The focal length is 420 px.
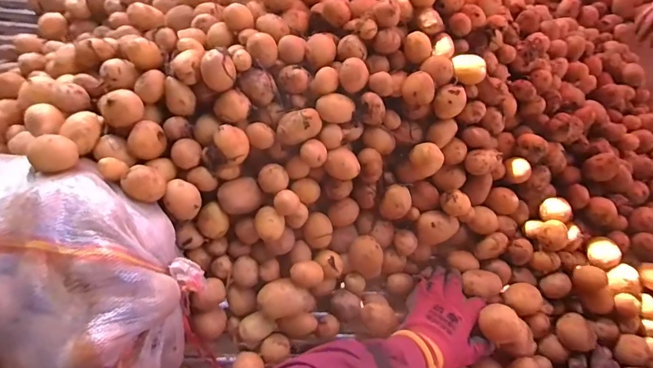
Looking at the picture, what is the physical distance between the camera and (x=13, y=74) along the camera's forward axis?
2.176 feet

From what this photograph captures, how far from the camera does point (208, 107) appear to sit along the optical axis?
587mm

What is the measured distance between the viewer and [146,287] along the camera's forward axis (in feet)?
1.48

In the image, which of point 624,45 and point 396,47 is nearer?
point 396,47

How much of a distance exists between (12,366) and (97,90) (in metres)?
0.36

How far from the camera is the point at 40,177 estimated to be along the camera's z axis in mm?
495

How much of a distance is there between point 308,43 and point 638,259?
2.065ft

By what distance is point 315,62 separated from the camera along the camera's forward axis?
23.49 inches

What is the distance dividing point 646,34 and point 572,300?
0.55 m

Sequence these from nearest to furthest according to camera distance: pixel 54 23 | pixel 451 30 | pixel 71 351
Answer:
pixel 71 351
pixel 451 30
pixel 54 23

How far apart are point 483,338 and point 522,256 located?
0.490ft

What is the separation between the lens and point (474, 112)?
0.63 m

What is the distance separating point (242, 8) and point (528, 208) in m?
0.54

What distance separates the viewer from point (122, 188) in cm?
52.9

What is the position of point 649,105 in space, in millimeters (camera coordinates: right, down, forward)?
(640, -155, 841)

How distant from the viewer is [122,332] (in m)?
0.43

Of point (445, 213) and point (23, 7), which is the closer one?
point (445, 213)

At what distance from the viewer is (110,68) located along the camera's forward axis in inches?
21.94

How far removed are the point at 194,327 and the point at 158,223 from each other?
0.16 metres

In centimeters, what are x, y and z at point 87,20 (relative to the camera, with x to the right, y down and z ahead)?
(-43.8, -30.0, 78.0)

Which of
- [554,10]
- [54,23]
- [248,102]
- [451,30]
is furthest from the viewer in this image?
[554,10]

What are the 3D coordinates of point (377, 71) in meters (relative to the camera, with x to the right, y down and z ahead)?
(0.074, -0.162, 0.610)
